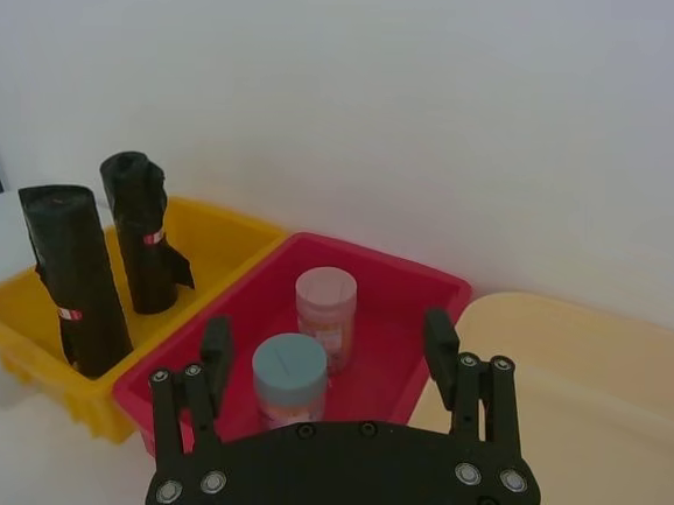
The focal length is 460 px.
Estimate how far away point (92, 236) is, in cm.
33.7
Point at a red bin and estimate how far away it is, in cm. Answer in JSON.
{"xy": [399, 285], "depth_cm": 42.1}
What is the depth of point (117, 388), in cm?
29.9
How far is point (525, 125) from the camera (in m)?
0.327
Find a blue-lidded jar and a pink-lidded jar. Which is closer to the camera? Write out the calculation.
Blue-lidded jar: at (289, 370), depth ~ 29.3 cm
Pink-lidded jar: at (325, 296), depth ~ 36.0 cm
Compare the depths: 29.3 < 36.0
Closer: blue-lidded jar
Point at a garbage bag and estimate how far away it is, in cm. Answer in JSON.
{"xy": [72, 276], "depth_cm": 33.5}
